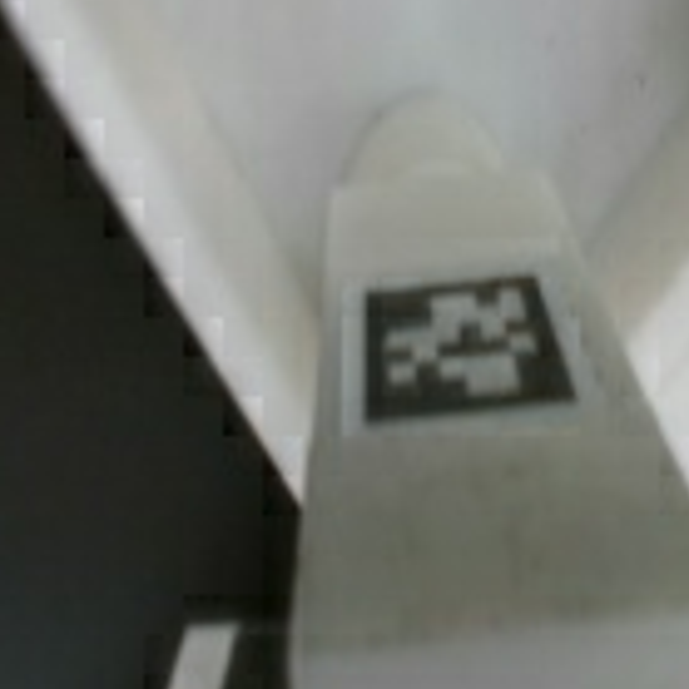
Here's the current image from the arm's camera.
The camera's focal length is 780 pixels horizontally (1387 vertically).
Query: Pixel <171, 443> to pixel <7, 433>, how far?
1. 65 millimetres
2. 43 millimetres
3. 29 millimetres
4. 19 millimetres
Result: 3
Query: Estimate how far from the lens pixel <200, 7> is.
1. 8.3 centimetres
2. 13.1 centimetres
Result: 2
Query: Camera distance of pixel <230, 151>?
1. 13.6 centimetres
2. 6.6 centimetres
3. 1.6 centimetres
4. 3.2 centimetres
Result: 1
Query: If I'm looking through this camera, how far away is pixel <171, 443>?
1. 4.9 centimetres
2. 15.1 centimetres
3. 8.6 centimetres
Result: 2
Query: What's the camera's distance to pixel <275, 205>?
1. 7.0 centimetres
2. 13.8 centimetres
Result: 2
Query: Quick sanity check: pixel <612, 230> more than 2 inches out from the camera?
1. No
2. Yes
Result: 2
